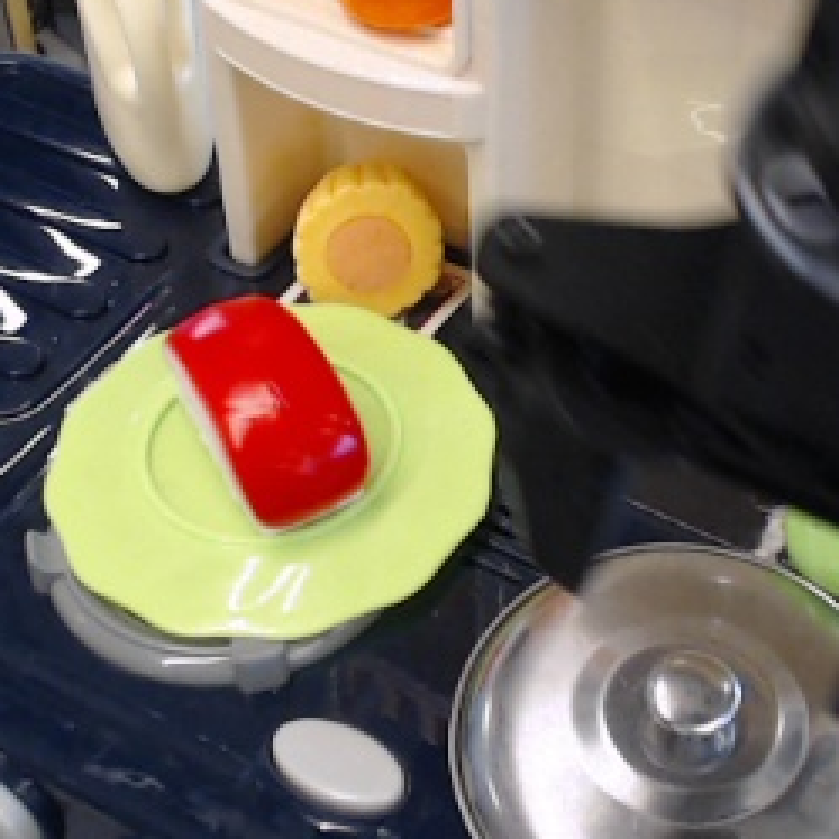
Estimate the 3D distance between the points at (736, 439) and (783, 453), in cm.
2.0
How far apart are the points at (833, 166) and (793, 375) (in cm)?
3.7
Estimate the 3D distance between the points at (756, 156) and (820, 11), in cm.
2.0
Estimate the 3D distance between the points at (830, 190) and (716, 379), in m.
0.042
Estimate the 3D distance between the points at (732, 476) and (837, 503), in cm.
1.6
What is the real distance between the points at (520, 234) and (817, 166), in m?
0.060
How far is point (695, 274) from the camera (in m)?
0.286
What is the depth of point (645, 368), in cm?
28.0
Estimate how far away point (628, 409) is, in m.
0.298
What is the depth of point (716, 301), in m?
0.284
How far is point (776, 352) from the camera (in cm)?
26.2
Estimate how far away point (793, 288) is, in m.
0.251
